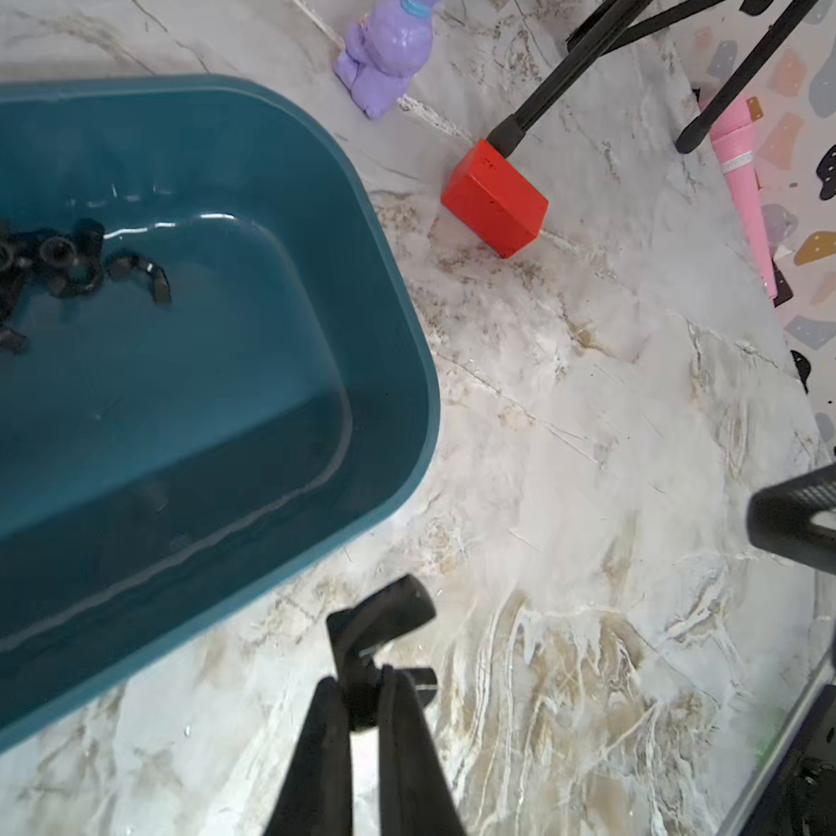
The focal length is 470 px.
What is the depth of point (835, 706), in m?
0.383
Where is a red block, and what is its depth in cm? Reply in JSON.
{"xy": [492, 195], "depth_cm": 27.1}
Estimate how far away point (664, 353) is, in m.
0.368
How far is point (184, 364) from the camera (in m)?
0.210
